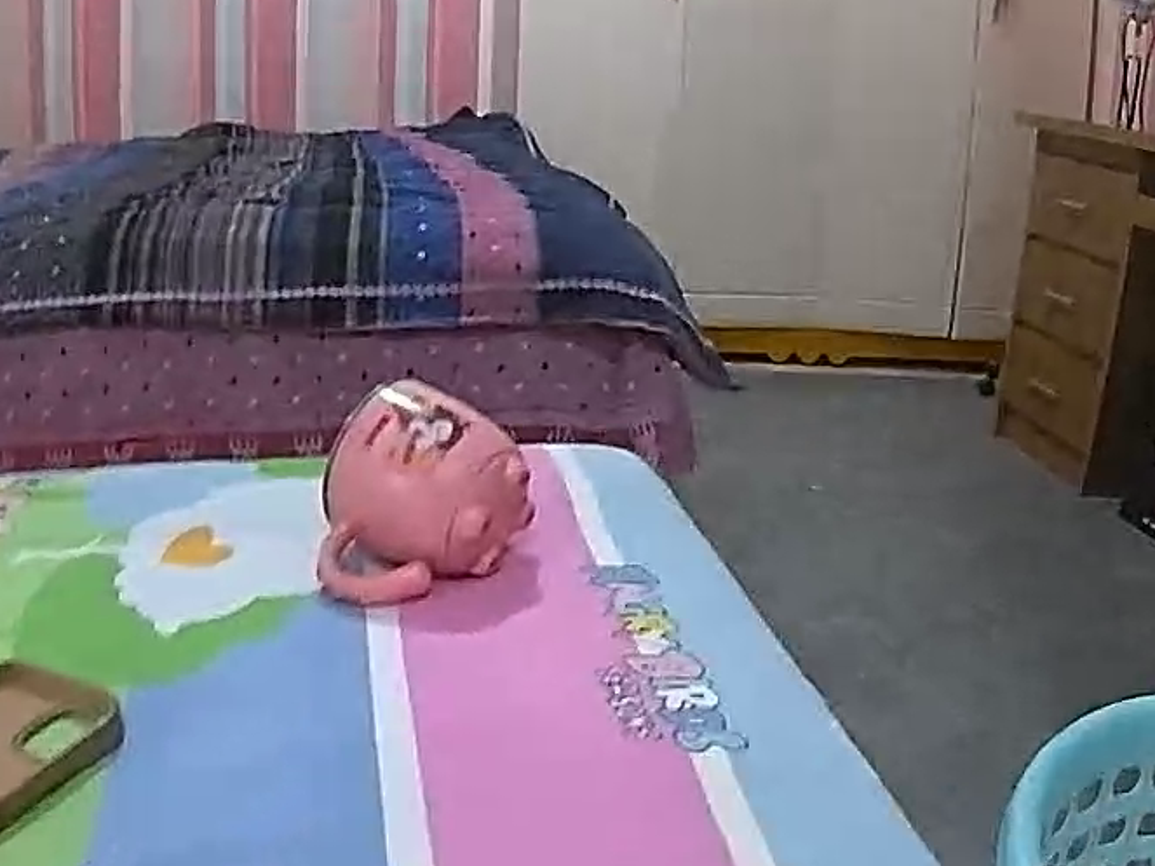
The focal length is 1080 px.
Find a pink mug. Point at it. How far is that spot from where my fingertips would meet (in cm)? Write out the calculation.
Where the fingertips would meet: pixel (562, 860), depth ~ 12.9 cm
Pink mug: pixel (429, 485), depth ~ 44.6 cm
Forward = object depth - fingertip depth = 44.6 - 12.9 = 31.7 cm
Right of the fingertips ~ -5.3 cm
Down from the fingertips ~ -6.9 cm
Total distance = sqrt(forward**2 + right**2 + down**2) = sqrt(31.7**2 + (-5.3)**2 + (-6.9)**2) = 32.9 cm
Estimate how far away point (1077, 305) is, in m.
1.957
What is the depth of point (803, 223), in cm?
257.6
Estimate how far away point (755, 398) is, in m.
2.430
